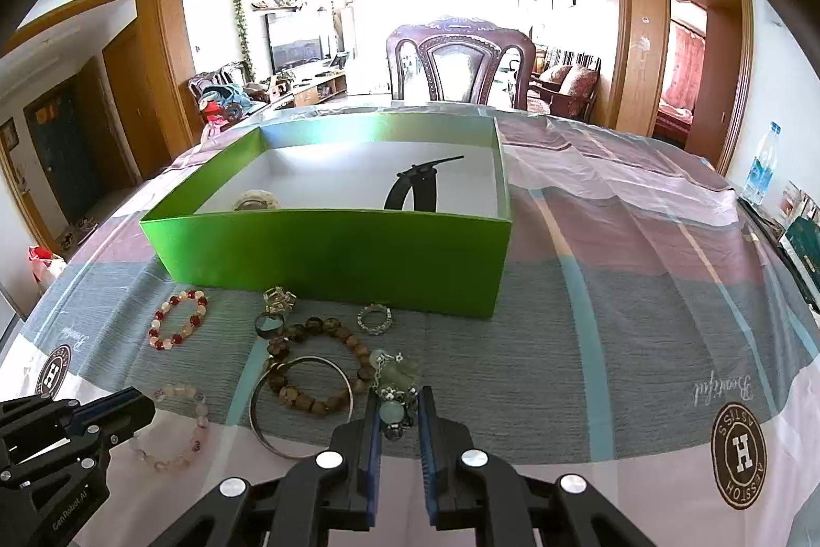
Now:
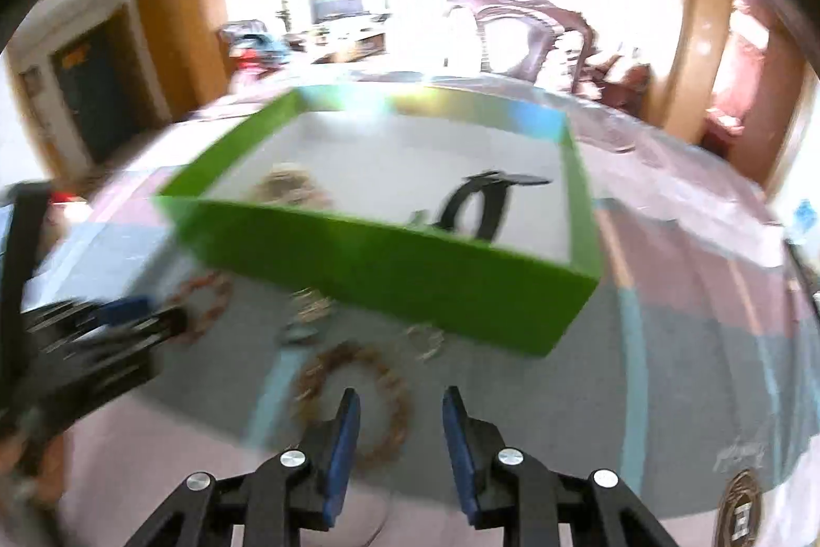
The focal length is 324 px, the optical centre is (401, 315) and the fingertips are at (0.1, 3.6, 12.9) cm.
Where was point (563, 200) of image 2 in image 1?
[494, 184]
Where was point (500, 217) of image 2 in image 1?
[435, 202]
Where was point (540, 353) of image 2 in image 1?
[486, 316]
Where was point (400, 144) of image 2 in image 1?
[354, 170]
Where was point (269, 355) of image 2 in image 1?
[243, 348]
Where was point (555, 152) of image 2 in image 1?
[487, 152]
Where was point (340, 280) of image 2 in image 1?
[300, 272]
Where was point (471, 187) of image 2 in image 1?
[406, 183]
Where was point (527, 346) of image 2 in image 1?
[472, 310]
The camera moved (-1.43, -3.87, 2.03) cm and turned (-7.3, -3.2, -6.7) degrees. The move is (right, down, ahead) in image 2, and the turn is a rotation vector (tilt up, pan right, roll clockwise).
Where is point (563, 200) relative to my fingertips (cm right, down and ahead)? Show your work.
In image 1: (494, 184)
Lens distortion: too large to triangulate
Estimated depth ≈ 22.6 cm
Right of the camera ≈ 13.1 cm
Down from the camera ≈ -9.3 cm
From the fingertips = (right, down, depth) − fingertips = (13.1, -9.3, 22.6) − (0.1, 3.6, 12.9) = (13.0, -12.9, 9.7) cm
Between the fingers? no
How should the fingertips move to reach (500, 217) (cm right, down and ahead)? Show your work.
In image 1: (435, 202)
Lens distortion: small
Corrected for the turn = (435, 202) rotated by (7.3, 3.2, 6.7) degrees = (472, 158)
Disparity in y = 158 − 217 = -59 px
Pixels from centre = 158 − 315 = -157 px
Depth = (focal length × move down − pixels from centre × move ahead) ÷ disparity = (324 × (-3.87) − (-157) × 2.03) ÷ (-59) = (-1253.88 − (-318.71)) ÷ (-59) = -935.17 ÷ (-59) = 15.9 cm
Right of the camera ≈ 5.2 cm
Down from the camera ≈ -5.2 cm
From the fingertips = (right, down, depth) − fingertips = (5.2, -5.2, 15.9) − (0.1, 3.6, 12.9) = (5.1, -8.8, 3.0) cm
Between the fingers? no
